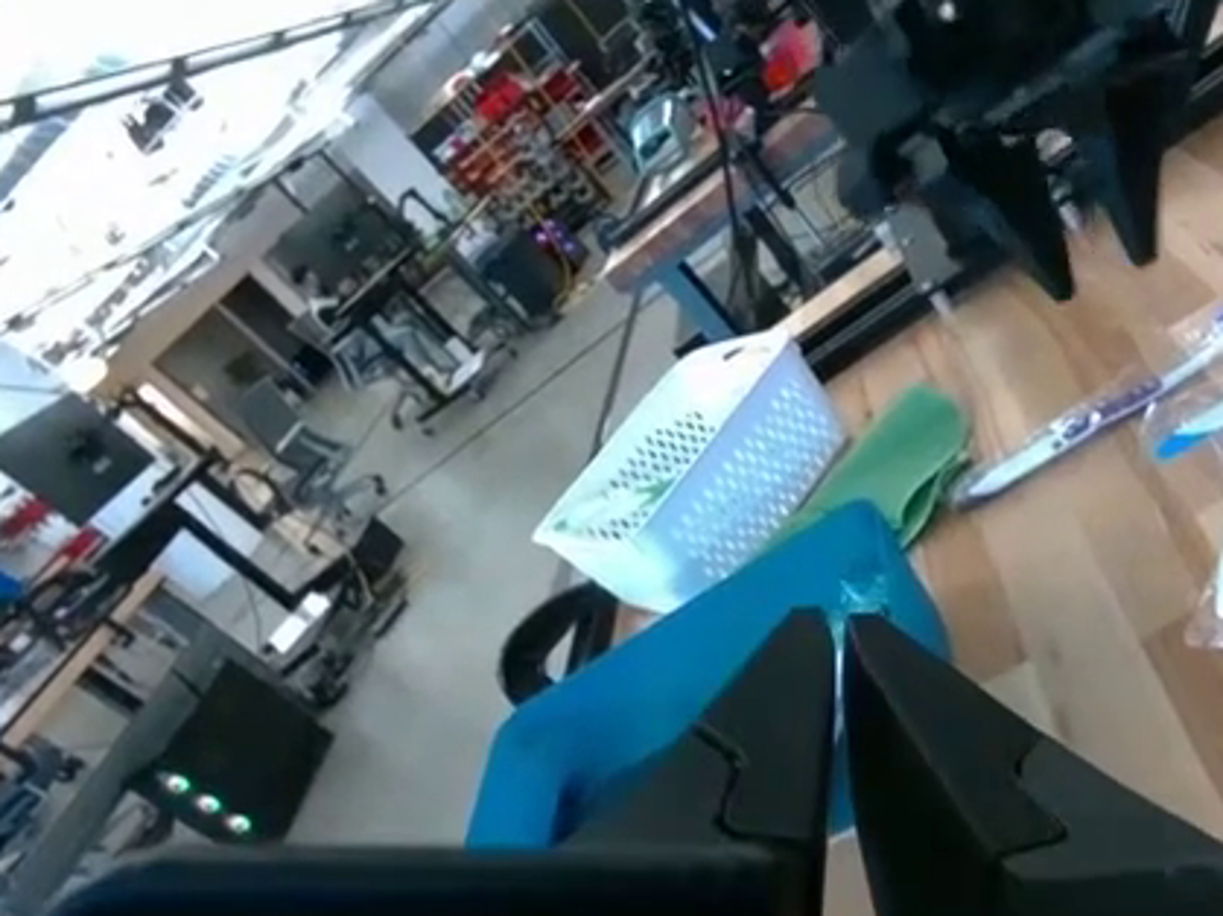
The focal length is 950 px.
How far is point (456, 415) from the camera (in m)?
6.04
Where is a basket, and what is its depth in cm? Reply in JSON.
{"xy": [690, 488], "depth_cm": 57.1}
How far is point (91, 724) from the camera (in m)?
3.58
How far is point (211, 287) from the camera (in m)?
5.37
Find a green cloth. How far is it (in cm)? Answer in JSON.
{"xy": [897, 471], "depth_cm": 56.6}
